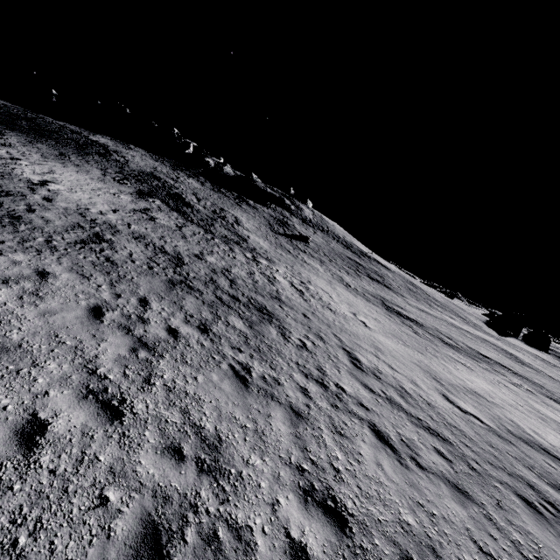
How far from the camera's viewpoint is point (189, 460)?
4.48 m

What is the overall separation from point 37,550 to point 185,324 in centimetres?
602

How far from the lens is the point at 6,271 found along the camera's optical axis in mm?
7383

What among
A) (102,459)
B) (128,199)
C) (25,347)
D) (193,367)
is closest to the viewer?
(102,459)

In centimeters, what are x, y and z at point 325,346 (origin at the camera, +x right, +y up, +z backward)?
(194, -283, -1182)

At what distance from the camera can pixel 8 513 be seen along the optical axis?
3.05 metres

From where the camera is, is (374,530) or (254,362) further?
(254,362)

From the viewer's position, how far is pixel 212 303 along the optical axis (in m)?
11.2

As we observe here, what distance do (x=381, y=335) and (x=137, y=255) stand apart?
14889 mm

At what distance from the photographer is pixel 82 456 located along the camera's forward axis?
12.8ft

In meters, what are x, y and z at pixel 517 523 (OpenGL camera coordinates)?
(5.38, -5.51, -6.34)

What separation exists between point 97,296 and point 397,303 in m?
33.6

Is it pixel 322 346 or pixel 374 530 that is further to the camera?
pixel 322 346

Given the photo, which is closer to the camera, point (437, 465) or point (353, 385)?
point (437, 465)

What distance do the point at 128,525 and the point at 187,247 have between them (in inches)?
622

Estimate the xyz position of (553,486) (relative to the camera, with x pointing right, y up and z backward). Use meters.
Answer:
(8.44, -6.36, -8.64)

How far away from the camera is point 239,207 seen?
44031 mm

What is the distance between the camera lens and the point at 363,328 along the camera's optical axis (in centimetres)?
1766

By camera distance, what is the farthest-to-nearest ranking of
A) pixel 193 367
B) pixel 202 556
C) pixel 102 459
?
pixel 193 367 → pixel 102 459 → pixel 202 556

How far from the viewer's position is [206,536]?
11.8ft

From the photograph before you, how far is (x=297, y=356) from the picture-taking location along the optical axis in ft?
32.2

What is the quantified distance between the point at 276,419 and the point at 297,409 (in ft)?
2.83

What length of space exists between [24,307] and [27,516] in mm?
4822
